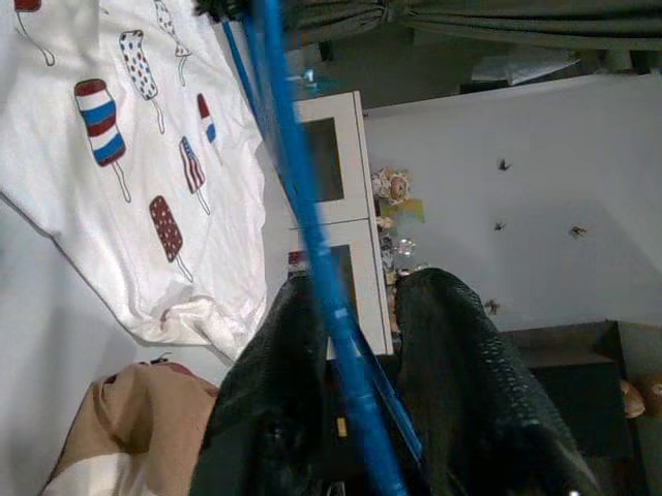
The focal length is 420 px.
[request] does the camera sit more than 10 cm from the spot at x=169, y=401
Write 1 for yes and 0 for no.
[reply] 1
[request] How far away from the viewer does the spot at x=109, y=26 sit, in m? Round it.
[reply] 0.28 m.
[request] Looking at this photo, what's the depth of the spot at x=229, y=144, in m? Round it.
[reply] 0.54 m.
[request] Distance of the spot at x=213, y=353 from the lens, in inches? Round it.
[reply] 16 in.
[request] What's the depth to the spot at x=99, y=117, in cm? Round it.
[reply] 27 cm.
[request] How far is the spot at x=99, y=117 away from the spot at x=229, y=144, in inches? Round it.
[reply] 11 in.
